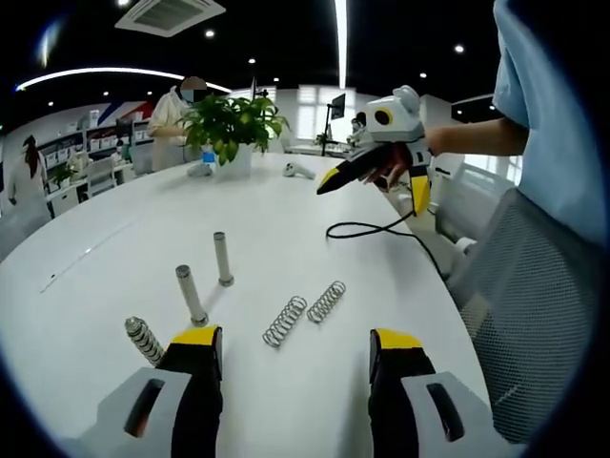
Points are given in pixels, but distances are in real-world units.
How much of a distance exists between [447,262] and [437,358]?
2.609ft

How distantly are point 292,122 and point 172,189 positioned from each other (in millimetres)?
5019

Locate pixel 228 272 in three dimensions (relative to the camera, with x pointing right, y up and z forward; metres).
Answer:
(-0.074, -0.036, 0.197)

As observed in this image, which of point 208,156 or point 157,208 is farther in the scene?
point 208,156

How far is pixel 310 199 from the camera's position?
0.478 metres

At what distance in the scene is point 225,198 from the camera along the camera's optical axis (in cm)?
46.3

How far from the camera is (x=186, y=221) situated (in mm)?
334

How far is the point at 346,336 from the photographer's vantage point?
152 mm

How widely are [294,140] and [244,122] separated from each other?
4.570 meters

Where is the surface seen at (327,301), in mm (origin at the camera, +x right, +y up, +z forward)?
(25, -58, 178)

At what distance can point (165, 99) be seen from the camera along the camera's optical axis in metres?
0.888

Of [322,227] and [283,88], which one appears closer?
[322,227]

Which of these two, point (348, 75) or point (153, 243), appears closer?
point (153, 243)

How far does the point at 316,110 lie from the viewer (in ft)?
14.749

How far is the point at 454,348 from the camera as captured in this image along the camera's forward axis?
0.411ft

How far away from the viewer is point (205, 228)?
31.4cm

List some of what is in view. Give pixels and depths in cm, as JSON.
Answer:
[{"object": "loose springs", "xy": [285, 320], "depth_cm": 16.4}, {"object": "potted plant", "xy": [229, 125], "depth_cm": 54.8}, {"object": "sprung pin", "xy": [143, 339], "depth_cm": 8.0}]

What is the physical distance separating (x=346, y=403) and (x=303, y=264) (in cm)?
16.7
